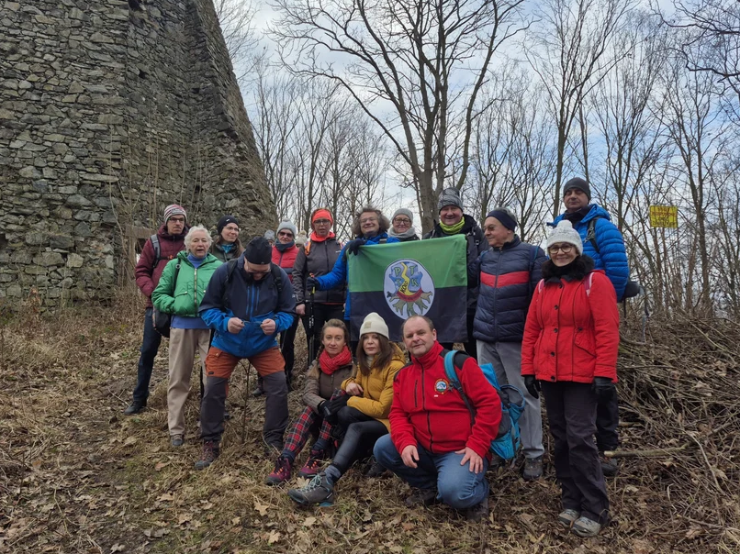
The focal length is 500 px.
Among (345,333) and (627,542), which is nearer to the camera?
(627,542)

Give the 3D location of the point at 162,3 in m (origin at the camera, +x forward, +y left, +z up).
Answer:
(11.71, 5.00, 6.59)

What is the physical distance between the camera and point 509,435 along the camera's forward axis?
3870mm

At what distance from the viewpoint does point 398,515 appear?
382 centimetres

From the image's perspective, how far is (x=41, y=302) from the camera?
30.0ft

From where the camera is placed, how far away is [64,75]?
9.98 metres

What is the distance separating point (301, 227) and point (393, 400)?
826 inches

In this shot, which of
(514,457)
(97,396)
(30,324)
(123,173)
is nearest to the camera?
(514,457)

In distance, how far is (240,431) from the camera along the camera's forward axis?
5.09 meters

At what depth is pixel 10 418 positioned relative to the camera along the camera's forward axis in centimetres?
520

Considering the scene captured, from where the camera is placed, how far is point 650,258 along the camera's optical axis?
308 inches

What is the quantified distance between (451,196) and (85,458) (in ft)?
14.3

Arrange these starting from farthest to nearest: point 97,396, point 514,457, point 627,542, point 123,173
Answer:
1. point 123,173
2. point 97,396
3. point 514,457
4. point 627,542

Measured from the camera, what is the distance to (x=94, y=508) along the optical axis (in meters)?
4.00

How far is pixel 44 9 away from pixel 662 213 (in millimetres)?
12097

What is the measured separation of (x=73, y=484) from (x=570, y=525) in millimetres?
4023

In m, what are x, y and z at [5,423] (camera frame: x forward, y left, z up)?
(5.01, 3.71, -1.49)

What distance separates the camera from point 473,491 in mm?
3648

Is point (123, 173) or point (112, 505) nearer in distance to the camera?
point (112, 505)

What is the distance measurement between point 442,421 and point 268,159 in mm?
21773

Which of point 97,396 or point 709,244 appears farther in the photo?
point 709,244

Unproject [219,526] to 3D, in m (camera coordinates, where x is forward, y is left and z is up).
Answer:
(3.73, 1.11, -1.84)

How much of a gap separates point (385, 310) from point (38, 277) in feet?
24.6
